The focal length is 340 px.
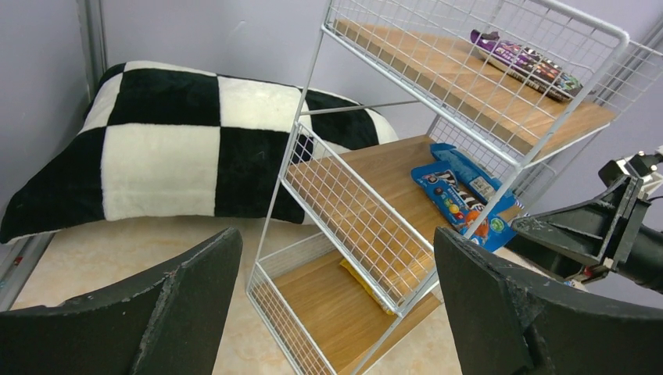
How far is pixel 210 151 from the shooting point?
0.505 meters

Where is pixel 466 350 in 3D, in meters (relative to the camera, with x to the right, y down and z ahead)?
(0.042, 0.052, 0.108)

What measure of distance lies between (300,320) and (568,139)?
40.9 cm

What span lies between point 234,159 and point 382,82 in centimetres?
47.5

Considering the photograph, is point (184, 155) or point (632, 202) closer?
point (632, 202)

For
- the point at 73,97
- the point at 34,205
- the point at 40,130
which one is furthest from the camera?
the point at 73,97

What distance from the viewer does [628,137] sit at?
85.3 centimetres

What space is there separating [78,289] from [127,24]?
1.655ft

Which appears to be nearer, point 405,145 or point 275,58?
point 405,145

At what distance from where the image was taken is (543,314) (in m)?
0.069

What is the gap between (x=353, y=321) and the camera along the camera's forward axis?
529mm

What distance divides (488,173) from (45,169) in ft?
1.971

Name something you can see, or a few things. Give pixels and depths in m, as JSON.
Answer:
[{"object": "shelf", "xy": [375, 169], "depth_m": 0.436}]

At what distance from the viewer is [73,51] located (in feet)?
1.989

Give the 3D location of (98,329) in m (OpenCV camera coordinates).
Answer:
(-0.043, 0.026, 0.060)

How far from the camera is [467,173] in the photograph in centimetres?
46.1

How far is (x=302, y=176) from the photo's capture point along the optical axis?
0.381 meters

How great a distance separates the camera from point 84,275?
18.40 inches
